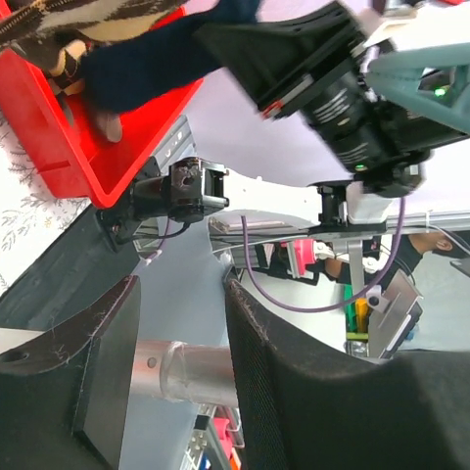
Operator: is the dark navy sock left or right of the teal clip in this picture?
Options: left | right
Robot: left
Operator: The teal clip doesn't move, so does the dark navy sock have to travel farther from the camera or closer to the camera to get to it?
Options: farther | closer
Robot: closer
